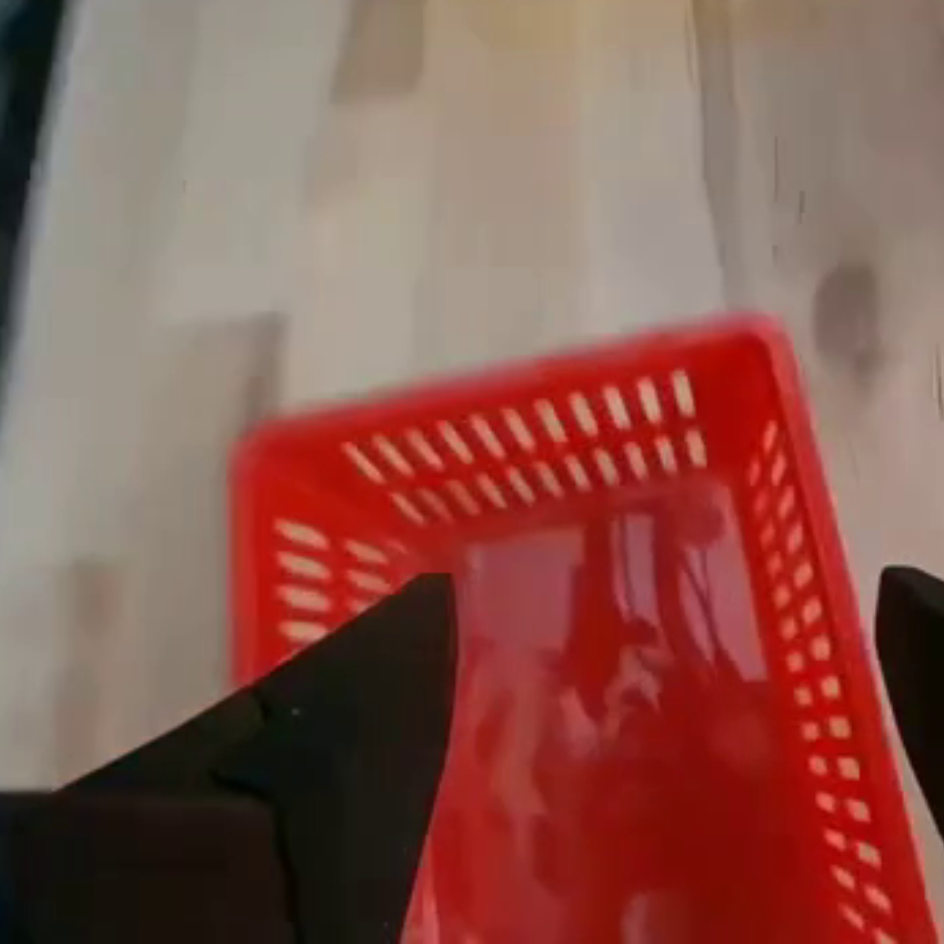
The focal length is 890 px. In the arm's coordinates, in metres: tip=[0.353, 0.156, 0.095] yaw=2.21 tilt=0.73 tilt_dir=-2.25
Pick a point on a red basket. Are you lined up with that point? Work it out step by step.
Red basket: pixel (669, 803)
Going straight down, the gripper lands at: (737, 683)
Error right in the image: about -0.017 m
Error up in the image: about -0.026 m
Image right, in the arm's axes = (cos(yaw), sin(yaw)) = (cos(2.21), sin(2.21)) = (-0.597, 0.803)
Image up, in the arm's axes = (-sin(yaw), cos(yaw)) = (-0.803, -0.597)
Move = error right * image right + error up * image up = -0.017 * (-0.597, 0.803) + (-0.026) * (-0.803, -0.597) = (0.031, 0.002) m
Goal = tip + move = (0.353, 0.156) + (0.031, 0.002) = (0.384, 0.158) m
Length of the move = sqrt(0.031^2 + 0.002^2) = 0.031 m
Lined up (within 0.02 m)? 0.031 >= 0.02, so no
